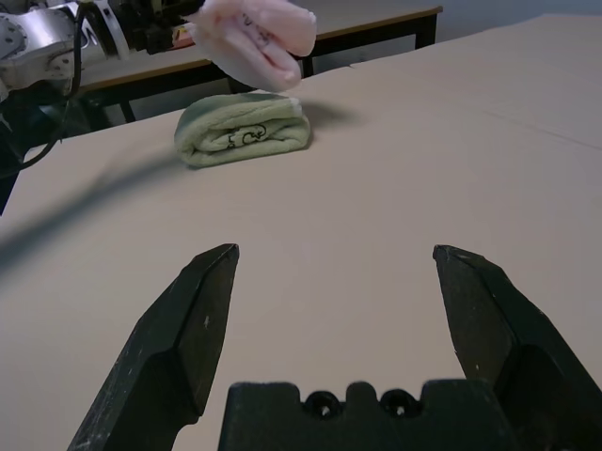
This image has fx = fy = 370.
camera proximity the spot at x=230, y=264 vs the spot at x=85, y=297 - The spot at x=230, y=264.
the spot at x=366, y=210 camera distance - 35.0 cm.
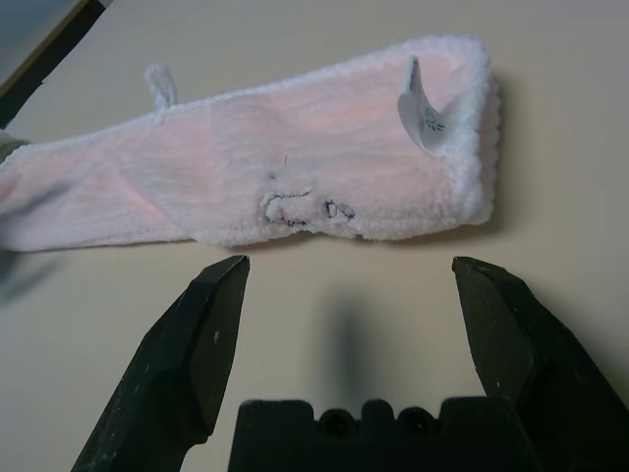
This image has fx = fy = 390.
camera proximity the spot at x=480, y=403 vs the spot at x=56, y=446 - The spot at x=480, y=403.
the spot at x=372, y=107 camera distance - 19.8 cm.
